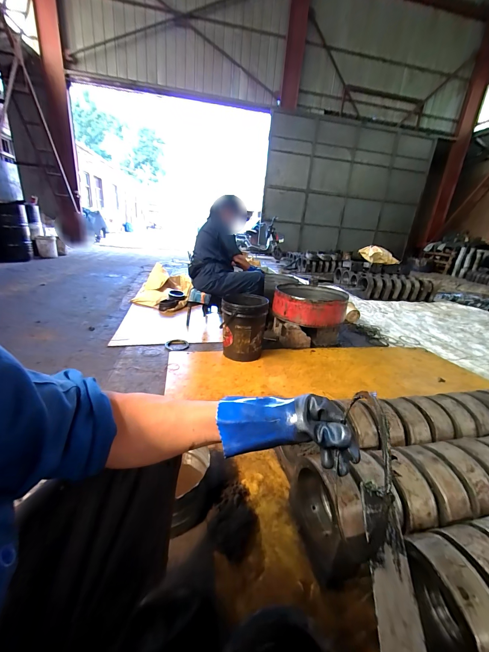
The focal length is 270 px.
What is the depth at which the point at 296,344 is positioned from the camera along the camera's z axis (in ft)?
6.72

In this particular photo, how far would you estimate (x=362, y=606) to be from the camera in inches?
25.00

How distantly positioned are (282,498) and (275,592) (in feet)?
0.82

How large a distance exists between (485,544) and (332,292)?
2145 millimetres

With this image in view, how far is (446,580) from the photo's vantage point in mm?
489

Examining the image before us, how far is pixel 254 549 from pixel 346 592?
0.24m

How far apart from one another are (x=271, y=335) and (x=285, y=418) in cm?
196.2

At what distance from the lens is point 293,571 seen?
686 millimetres

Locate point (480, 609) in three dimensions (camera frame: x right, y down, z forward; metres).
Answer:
(0.409, 0.491, 0.459)

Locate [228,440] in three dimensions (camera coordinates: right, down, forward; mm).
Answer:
(-23, 167, 387)

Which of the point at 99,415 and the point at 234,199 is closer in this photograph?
the point at 99,415

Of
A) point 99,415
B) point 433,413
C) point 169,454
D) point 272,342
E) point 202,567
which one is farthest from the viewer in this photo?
point 272,342

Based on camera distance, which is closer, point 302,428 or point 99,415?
point 99,415

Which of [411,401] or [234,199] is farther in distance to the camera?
[234,199]

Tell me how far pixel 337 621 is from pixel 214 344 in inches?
61.12

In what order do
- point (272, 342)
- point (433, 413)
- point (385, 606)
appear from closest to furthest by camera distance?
point (385, 606) → point (433, 413) → point (272, 342)

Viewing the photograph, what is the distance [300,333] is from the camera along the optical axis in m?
2.06

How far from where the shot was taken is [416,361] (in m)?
2.03

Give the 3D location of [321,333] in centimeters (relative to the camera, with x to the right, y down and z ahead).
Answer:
(62.9, 5.7, 216.3)

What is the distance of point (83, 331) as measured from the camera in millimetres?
2198

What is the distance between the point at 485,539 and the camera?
0.57 meters

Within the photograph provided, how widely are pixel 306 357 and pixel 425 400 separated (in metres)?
0.88

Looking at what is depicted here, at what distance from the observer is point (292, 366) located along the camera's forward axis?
1752 mm
